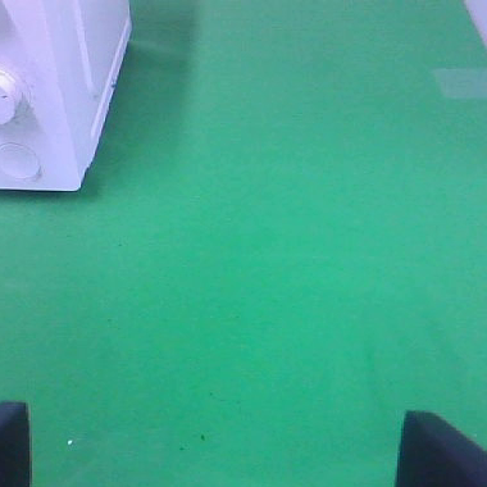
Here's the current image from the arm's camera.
> how far in front of the tool tip is the microwave at <48, 77>, along the approach
Roughly is fine.
37 centimetres
> Relative to the hand, does the microwave at <48, 77> fall on the left or right?
Left
